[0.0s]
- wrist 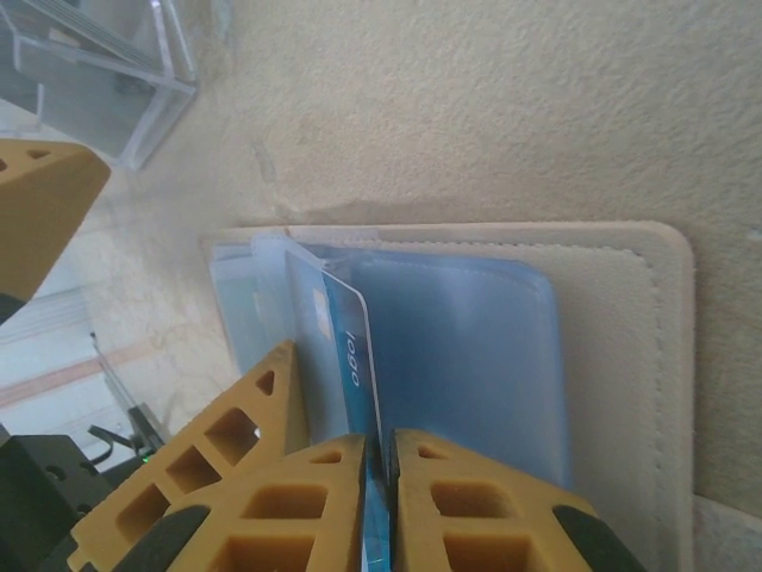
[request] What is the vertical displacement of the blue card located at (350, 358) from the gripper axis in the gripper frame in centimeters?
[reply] 1.3 centimeters up.
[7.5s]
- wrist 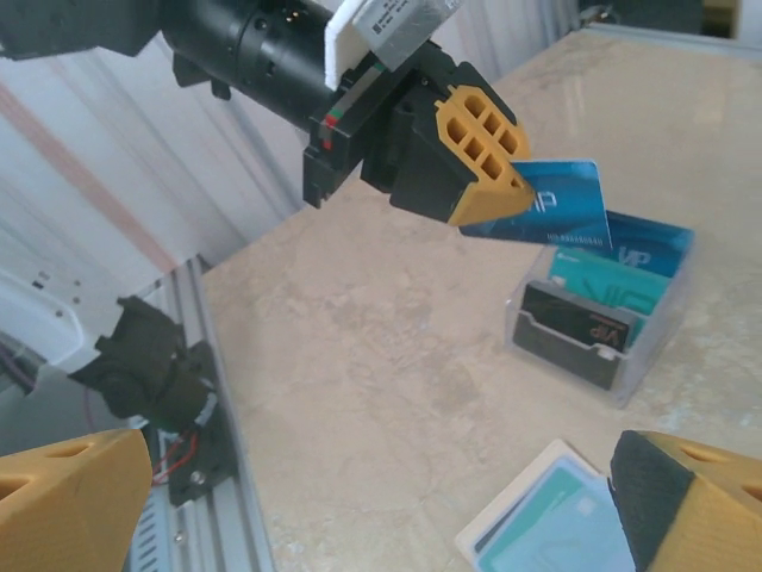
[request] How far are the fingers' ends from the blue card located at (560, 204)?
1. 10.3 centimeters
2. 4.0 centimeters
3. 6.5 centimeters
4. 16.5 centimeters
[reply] 4
